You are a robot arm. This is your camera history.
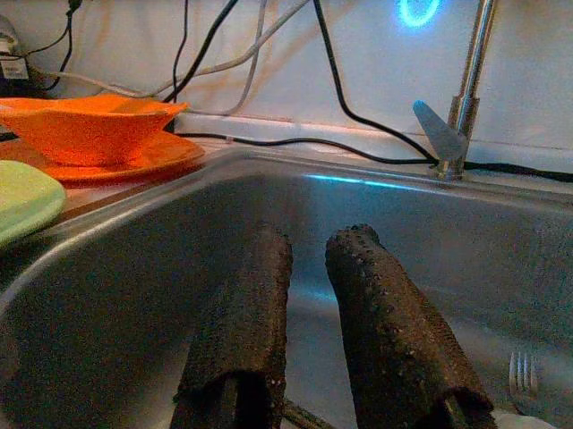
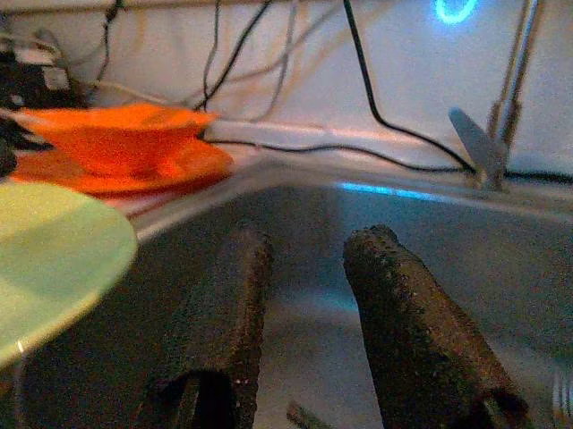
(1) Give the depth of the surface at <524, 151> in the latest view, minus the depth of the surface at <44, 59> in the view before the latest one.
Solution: -22.7 cm
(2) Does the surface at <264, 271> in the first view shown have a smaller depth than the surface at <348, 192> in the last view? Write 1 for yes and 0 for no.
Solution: 1
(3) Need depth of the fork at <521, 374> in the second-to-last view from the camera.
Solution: 36.0 cm
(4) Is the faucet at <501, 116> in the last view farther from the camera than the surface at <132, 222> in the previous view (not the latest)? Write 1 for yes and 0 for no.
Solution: 1
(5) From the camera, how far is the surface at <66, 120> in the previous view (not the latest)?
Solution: 30.9 cm
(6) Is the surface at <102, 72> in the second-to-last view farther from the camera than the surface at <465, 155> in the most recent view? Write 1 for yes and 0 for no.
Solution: 1
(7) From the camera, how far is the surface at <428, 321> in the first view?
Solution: 6.4 cm
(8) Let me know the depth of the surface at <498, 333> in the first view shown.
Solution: 38.6 cm
